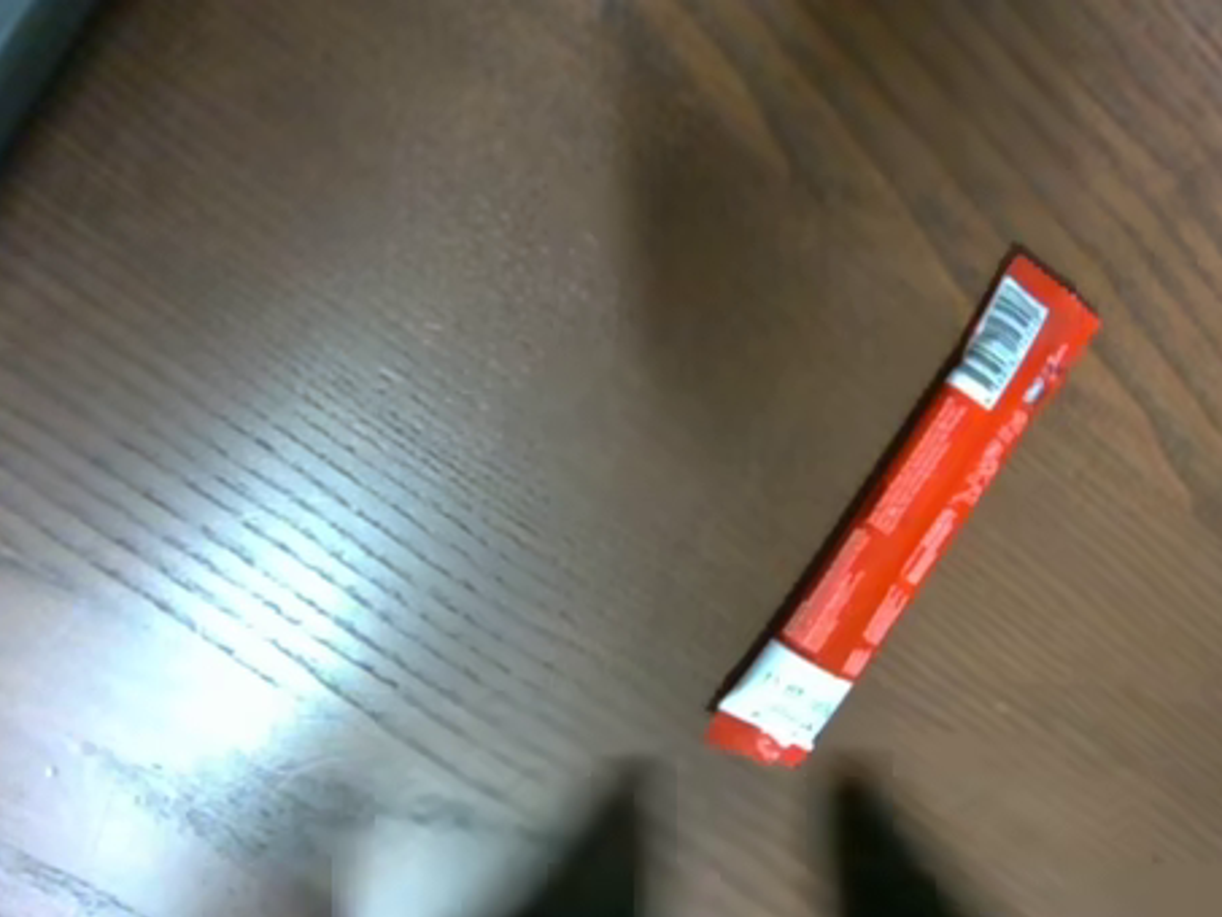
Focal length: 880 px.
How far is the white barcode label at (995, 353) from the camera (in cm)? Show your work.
True span: about 3.2 cm
Opposite edges: (972, 398), (1027, 293)
Apparent span = sqrt((1027 - 972)^2 + (398 - 293)^2) = 119 px
Distance = focal length * true span / apparent span = 880 * 3.2 / 119 = 23.7 cm
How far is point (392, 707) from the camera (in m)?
0.230
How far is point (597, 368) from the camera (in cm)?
22.2
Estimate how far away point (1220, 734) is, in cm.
29.0
